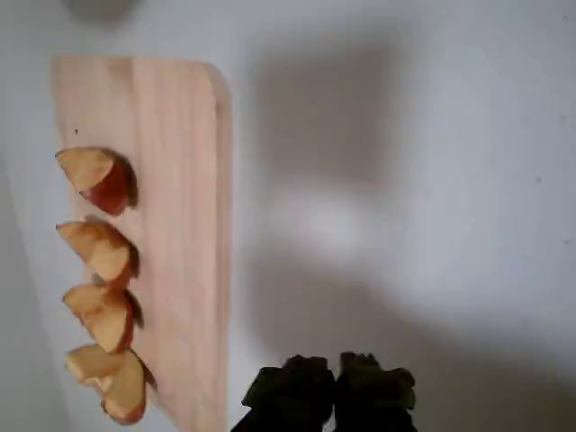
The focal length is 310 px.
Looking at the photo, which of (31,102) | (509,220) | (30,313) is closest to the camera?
(509,220)

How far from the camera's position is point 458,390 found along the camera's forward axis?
114 mm

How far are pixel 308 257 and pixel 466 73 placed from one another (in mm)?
82

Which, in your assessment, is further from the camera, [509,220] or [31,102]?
[31,102]

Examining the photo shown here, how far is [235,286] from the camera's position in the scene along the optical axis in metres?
0.170

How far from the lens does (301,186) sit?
0.415 ft

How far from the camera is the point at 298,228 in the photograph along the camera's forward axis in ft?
0.438

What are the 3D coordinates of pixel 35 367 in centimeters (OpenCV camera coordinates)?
(-31.5, 18.2, 43.3)

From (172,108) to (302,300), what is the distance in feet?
0.369

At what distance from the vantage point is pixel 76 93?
205 mm

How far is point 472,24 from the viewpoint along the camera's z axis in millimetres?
81

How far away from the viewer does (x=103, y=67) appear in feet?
0.589

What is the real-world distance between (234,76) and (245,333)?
0.130 meters

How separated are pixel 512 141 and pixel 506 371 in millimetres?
73

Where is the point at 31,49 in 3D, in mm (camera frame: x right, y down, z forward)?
(-169, -137, 227)

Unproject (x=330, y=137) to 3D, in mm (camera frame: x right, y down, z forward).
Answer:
(25, -36, 113)

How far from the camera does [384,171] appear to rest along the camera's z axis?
106mm

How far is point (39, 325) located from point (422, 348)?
479 millimetres

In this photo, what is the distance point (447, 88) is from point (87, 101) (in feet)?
0.668

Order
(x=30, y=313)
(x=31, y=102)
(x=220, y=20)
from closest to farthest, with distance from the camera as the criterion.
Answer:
(x=220, y=20) < (x=31, y=102) < (x=30, y=313)

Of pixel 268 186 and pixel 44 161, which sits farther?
pixel 44 161

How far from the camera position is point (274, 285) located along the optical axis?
0.152 metres

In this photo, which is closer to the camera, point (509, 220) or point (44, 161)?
point (509, 220)
